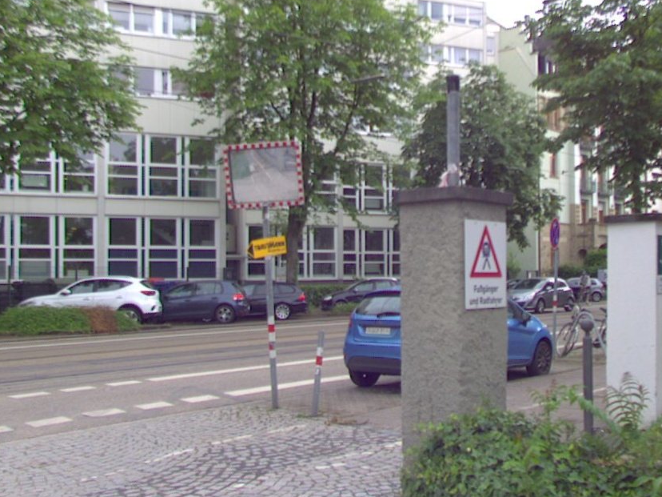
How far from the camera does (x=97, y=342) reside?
2124cm

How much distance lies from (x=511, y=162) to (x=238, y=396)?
30.1 m

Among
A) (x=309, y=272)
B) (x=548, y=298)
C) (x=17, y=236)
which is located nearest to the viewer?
(x=548, y=298)

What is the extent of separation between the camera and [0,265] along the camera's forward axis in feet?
113

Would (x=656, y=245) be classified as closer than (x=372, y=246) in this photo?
Yes

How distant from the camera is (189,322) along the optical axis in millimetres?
26758

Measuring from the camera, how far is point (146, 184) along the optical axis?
36754 mm

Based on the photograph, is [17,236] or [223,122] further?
[223,122]

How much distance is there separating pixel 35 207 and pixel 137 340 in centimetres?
1648

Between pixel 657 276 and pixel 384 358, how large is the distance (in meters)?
4.27

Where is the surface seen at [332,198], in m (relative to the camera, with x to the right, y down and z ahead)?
(0.04, -0.92, 15.10)

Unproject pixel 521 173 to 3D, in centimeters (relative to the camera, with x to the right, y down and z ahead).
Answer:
(940, -360, 3909)

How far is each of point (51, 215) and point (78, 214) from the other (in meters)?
1.12

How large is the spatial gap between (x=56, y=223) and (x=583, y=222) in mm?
43096

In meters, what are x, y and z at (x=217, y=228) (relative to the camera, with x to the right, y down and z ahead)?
(-5.32, -0.90, 37.80)

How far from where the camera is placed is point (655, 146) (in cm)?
1774

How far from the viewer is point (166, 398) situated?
1079cm

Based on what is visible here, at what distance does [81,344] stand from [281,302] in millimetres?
6941

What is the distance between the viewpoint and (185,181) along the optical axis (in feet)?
137

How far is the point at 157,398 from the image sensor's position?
1068 cm

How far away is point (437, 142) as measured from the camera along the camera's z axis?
39027 millimetres

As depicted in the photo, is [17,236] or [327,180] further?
[17,236]

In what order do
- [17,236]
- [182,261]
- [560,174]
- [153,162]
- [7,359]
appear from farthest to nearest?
1. [560,174]
2. [153,162]
3. [182,261]
4. [17,236]
5. [7,359]
